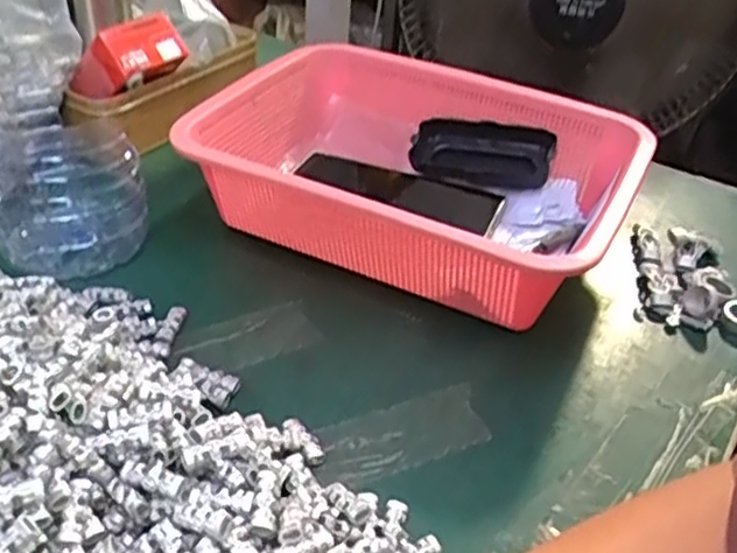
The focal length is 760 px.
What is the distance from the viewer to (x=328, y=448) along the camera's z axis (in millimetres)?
413

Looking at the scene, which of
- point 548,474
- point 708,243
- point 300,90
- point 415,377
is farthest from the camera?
point 300,90

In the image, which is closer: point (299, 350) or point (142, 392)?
point (142, 392)

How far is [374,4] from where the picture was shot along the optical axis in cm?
178.7

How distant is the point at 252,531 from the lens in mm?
333

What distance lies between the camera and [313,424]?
1.388 feet

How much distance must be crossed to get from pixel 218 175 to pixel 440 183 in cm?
17.2

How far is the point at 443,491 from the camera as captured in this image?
1.284 feet

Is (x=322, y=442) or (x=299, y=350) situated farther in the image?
(x=299, y=350)

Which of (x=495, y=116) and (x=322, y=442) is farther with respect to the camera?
(x=495, y=116)

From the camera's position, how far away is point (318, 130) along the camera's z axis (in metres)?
0.649

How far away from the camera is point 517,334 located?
48.7 cm

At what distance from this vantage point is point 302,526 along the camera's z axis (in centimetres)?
34.1

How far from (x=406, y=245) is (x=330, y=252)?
75 mm

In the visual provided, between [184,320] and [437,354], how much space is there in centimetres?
16.1

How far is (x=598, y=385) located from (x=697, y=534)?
0.170m

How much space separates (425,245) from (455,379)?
0.273 feet

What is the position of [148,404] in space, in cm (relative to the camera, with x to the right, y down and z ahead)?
(-10.7, 6.2, 36.9)

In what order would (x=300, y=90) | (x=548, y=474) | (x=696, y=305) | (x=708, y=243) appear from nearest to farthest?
(x=548, y=474) < (x=696, y=305) < (x=708, y=243) < (x=300, y=90)

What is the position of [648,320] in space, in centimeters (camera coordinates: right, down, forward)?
(19.0, 3.0, 51.4)

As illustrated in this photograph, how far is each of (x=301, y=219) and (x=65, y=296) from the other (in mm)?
157

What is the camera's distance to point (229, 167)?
0.495m

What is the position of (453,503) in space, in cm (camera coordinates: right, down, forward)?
(4.3, 11.6, 38.7)
